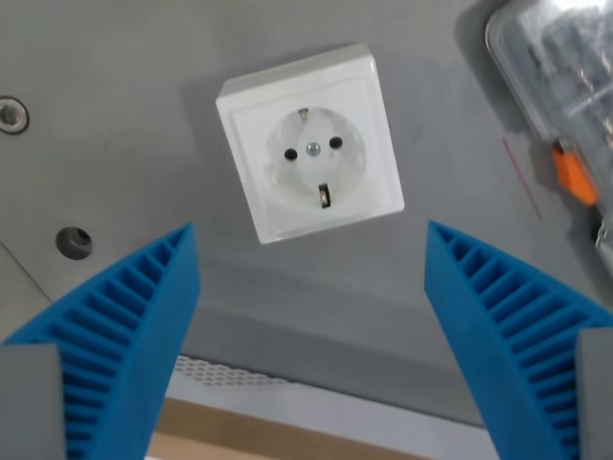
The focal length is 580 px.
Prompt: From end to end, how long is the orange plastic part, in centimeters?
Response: 2.8

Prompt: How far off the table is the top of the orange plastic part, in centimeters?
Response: 1.7

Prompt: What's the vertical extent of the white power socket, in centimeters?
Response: 4.9

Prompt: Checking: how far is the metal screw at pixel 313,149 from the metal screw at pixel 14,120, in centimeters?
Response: 13.9

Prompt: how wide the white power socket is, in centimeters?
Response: 5.9

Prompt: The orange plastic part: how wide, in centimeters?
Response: 1.1

